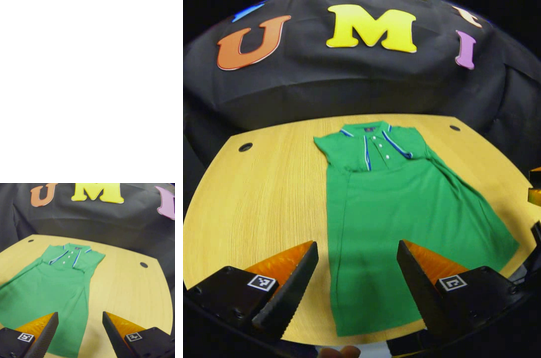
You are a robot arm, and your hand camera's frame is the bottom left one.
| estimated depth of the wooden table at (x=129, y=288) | 34.8 centimetres |
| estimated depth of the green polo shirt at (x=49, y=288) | 31.8 centimetres |
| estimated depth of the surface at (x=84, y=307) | 27.2 centimetres |
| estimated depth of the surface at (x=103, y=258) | 50.9 centimetres |
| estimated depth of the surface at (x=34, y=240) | 67.9 centimetres |
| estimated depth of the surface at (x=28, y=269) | 37.7 centimetres |
